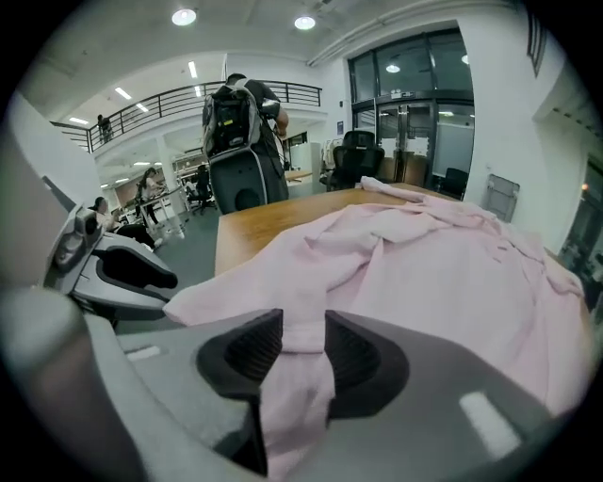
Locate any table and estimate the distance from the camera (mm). (247,236), 271 mm
